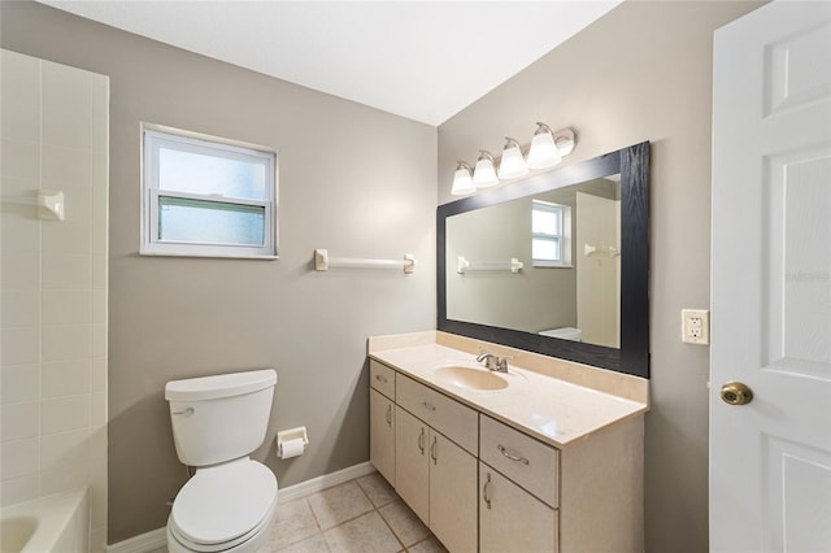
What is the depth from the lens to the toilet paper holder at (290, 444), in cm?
182.6
